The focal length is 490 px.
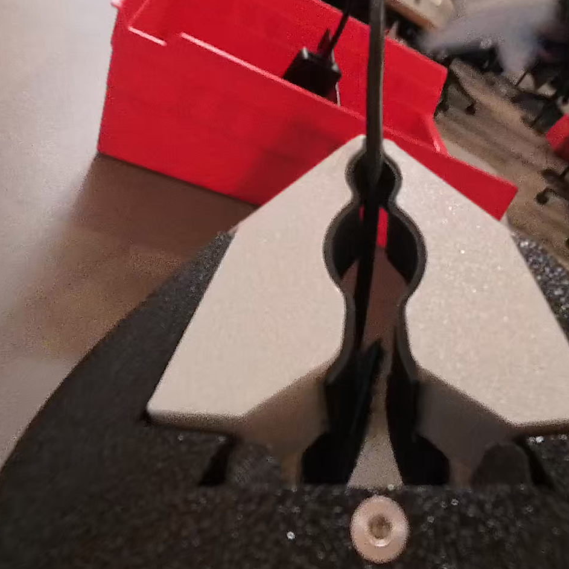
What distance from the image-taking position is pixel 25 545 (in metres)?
0.064

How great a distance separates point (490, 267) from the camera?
84mm

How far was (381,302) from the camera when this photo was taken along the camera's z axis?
34.4cm

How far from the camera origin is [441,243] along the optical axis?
90 millimetres

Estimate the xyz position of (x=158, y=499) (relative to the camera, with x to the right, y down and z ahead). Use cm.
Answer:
(-1.3, 2.3, 6.5)

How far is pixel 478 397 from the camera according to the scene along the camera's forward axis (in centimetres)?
6.7

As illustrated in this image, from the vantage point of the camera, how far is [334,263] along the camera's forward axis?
0.094 meters

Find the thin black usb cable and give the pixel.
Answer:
[378, 13]

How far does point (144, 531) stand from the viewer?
0.059 m

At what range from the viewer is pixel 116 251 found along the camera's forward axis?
0.932 feet

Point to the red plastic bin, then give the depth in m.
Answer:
(195, 114), 0.292 m

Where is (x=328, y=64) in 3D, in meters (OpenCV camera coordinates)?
(0.036, -0.173, 0.355)
